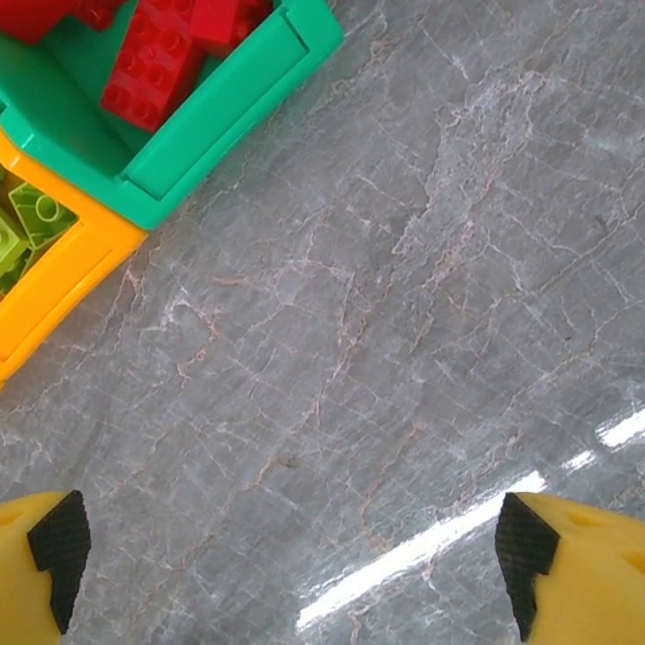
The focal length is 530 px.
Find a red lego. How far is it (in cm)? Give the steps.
Position in the image: (159, 61)
Edges: (122, 47), (198, 76)
Apparent size = sqrt((198 - 122)^2 + (76 - 47)^2) = 81 px
True size: about 3.6 cm
Distance from the camera = focal length * true size / apparent size = 530 * 3.6 / 81 = 23.6 cm
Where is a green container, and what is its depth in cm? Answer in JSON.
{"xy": [39, 90], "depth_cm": 22.4}
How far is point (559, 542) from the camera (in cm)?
7.3
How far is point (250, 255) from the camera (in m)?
0.266
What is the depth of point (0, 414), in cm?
31.9
